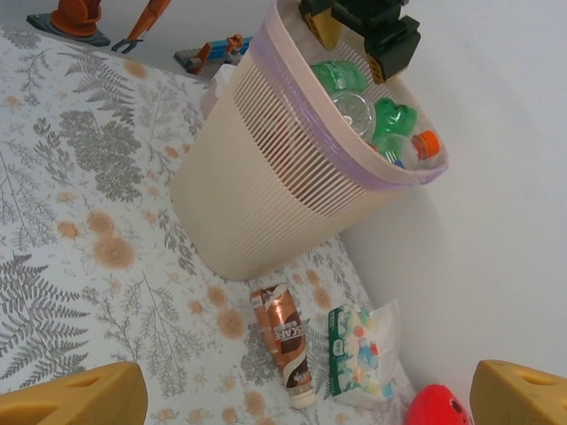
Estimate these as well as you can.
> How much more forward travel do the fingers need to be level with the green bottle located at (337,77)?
roughly 16.8 inches
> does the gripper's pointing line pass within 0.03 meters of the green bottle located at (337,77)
no
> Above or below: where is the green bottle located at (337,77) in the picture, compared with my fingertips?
above
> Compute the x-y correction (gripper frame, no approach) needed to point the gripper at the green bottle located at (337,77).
right by 1.4 inches, up by 1.5 inches
